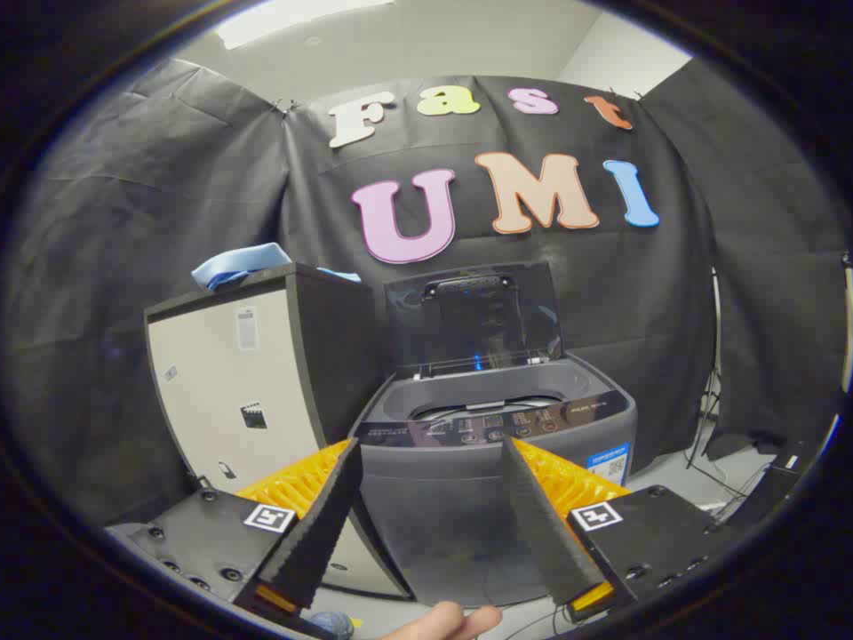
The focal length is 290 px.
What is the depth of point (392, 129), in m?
0.72
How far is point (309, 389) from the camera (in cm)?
30.1
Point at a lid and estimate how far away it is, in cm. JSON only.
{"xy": [473, 316], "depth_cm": 57.1}
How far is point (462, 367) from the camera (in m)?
0.57
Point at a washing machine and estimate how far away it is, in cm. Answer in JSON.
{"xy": [485, 385], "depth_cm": 54.2}
